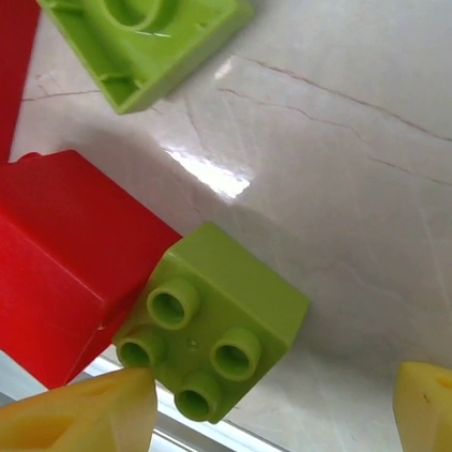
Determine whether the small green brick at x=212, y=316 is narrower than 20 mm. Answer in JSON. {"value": false}
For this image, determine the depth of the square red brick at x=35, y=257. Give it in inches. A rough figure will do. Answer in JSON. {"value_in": 3}
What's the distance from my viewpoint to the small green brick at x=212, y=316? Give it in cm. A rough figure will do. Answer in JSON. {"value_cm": 9}
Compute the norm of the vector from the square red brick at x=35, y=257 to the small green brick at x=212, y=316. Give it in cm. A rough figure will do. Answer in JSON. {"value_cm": 4}
